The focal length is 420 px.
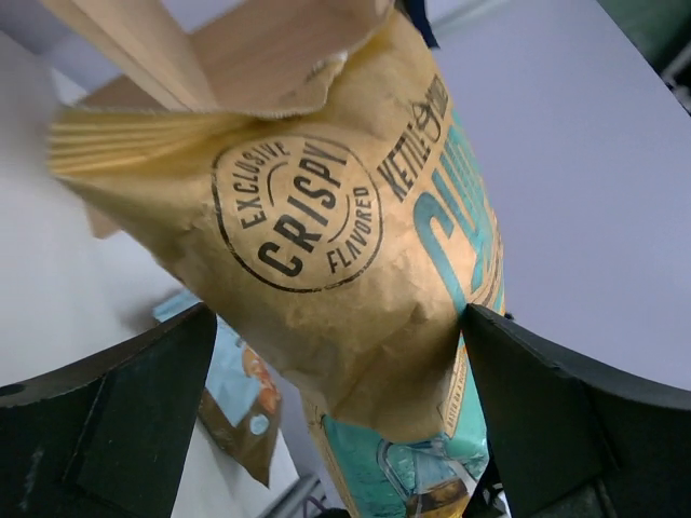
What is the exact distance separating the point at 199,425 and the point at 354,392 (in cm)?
49.7

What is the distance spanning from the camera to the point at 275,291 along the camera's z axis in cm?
9.9

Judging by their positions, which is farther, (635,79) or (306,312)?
(635,79)

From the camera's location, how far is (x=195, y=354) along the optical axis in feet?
0.422

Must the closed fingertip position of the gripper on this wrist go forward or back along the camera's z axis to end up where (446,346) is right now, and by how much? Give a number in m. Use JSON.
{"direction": "back", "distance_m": 0.019}

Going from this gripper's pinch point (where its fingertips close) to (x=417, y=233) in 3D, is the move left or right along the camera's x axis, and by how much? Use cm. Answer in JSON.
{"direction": "right", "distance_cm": 2.2}

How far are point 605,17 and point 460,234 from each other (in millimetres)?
991

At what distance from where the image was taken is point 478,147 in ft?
2.805

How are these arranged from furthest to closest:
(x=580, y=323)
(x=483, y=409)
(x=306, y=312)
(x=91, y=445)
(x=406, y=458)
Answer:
(x=580, y=323) > (x=406, y=458) > (x=483, y=409) > (x=306, y=312) > (x=91, y=445)

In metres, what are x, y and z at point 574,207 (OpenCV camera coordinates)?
(0.437, -0.106, 0.802)

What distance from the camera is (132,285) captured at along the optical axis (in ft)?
1.817

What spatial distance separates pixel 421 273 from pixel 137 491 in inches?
3.39

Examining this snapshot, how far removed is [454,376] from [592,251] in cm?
77.2

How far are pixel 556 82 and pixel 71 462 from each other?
0.990 meters

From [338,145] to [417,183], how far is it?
0.093 ft

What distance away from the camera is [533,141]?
83.5 centimetres

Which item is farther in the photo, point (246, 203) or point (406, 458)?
point (406, 458)

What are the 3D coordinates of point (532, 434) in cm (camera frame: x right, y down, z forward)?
(4.3, 4.0, 9.7)

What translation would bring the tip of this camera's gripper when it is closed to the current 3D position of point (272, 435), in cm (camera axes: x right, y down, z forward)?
(-10.0, 21.6, 42.2)

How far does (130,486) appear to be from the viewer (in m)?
0.090

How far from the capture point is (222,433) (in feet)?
1.769

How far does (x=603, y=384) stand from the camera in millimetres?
77

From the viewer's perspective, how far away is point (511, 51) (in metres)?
0.872

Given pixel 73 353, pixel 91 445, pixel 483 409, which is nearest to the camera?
pixel 91 445

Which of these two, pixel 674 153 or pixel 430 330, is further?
pixel 674 153

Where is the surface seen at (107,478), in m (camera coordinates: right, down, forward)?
(-0.047, 0.042, 0.081)

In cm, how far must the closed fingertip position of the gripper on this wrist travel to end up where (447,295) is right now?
4.1
